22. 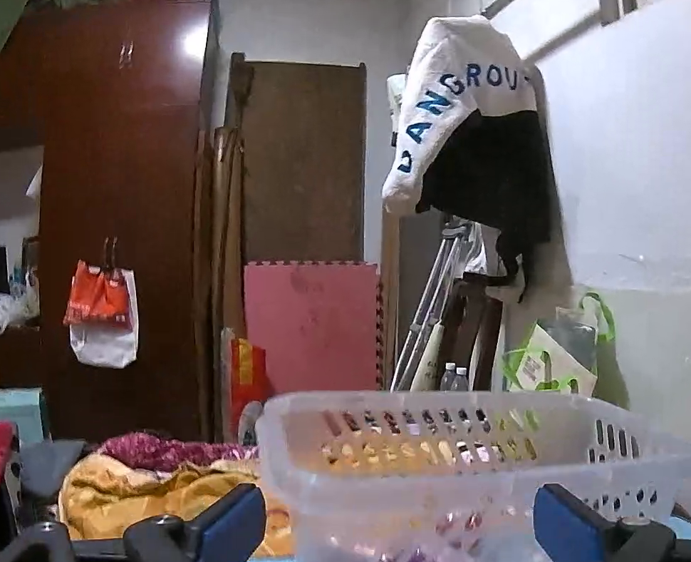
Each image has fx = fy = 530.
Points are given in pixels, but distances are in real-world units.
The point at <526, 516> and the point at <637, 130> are 1.10 m apart.
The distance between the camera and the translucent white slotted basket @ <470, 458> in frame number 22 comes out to 0.42 m.
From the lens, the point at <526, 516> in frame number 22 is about 0.25 m away.
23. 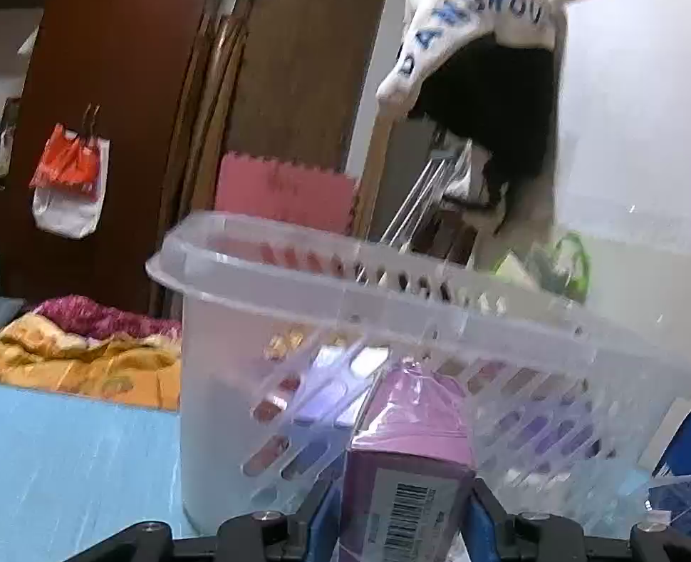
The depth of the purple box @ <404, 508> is 0.13 m.
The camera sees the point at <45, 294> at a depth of 2.18 m.
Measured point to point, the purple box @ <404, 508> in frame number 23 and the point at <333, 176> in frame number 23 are 2.80 m apart.
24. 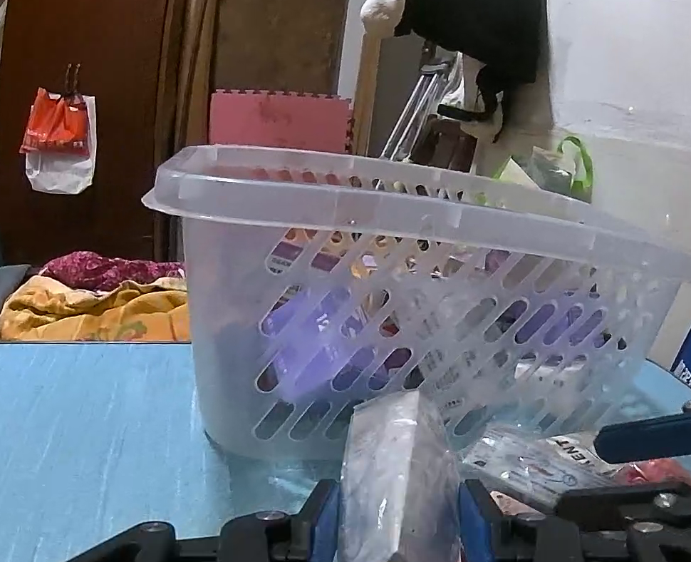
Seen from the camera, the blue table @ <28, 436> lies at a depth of 0.23 m.
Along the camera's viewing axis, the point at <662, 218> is 0.88 m out.
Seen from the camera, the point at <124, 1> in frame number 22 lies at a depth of 2.27 m.
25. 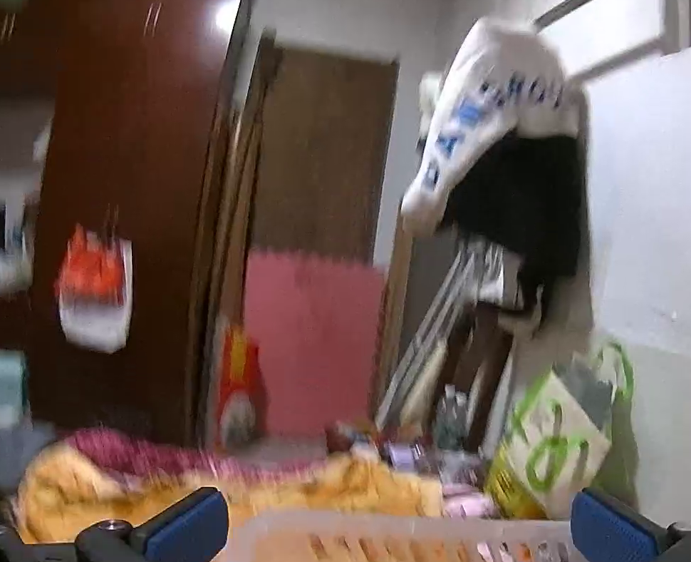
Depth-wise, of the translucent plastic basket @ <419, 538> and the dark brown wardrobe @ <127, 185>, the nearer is the translucent plastic basket.
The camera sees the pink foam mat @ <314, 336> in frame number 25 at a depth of 2.77 m.
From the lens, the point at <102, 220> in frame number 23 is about 2.21 m away.
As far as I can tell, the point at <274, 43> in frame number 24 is 2.67 m from the camera.
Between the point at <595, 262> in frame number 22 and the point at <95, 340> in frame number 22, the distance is 2.06 m.
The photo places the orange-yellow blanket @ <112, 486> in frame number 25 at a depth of 0.98 m.
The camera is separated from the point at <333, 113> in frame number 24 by 2.77 m.
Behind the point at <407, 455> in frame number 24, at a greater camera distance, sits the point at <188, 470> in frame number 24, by 0.08 m.
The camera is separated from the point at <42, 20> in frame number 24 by 1.89 m.
